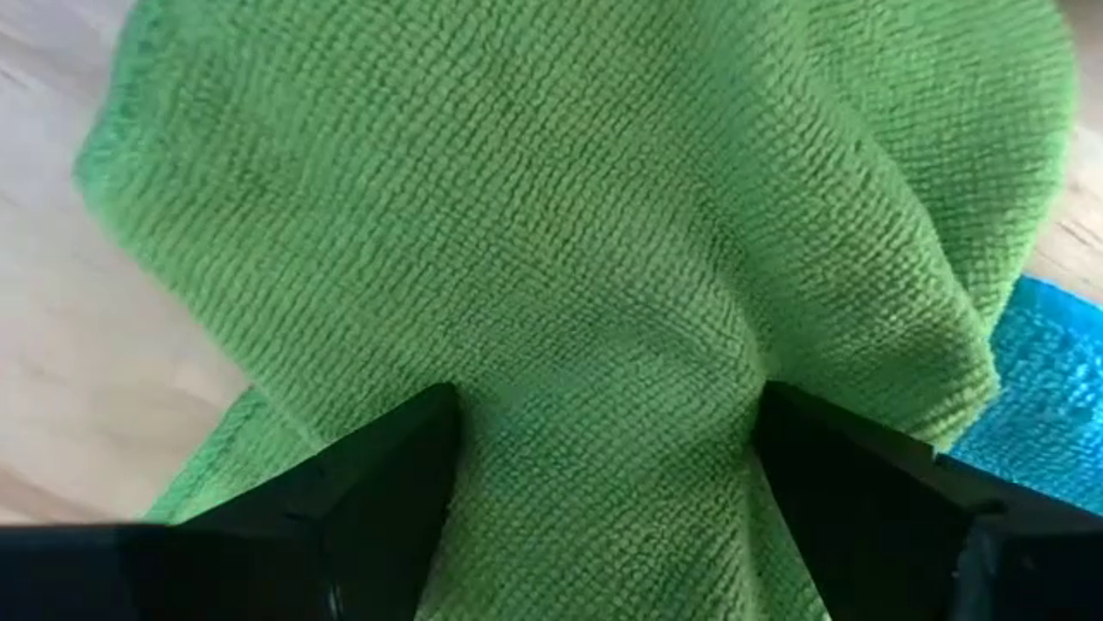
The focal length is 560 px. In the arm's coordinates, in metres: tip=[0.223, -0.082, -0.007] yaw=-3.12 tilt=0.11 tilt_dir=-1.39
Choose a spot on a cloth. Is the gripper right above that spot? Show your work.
Cloth: at (595, 207)
Where the gripper would land: (616, 405)
Error right in the image ≈ -0.005 m
Error up in the image ≈ 0.038 m
Image right, in the arm's axes = (cos(yaw), sin(yaw)) = (cos(-3.12), sin(-3.12)) = (-1.000, -0.022)
Image up, in the arm's axes = (-sin(yaw), cos(yaw)) = (0.022, -1.000)
Move = error right × image right + error up × image up = -0.005 × (-1.000, -0.022) + 0.038 × (0.022, -1.000) = (0.006, -0.038) m
Goal = tip + move = (0.223, -0.082) + (0.006, -0.038) = (0.229, -0.120) m
Distance to move = √(0.006² + (-0.038)²) = 0.038 m
Lined up (within 0.02 m)? 0.038 ≥ 0.02, so no
